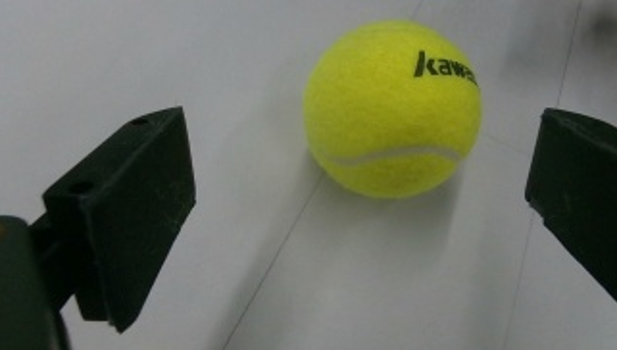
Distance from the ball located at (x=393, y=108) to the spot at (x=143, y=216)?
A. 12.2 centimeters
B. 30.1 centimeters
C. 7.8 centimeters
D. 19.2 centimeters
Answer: C
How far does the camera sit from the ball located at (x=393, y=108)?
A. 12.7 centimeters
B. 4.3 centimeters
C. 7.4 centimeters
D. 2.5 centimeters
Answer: A
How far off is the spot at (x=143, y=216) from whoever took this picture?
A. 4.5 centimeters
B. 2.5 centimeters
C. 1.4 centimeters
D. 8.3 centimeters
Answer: D
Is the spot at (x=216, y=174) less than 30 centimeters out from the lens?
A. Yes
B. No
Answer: A
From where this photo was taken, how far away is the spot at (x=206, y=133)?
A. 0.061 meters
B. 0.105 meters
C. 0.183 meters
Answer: C
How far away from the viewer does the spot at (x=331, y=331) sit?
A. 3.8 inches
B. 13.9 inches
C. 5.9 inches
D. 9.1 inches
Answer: C
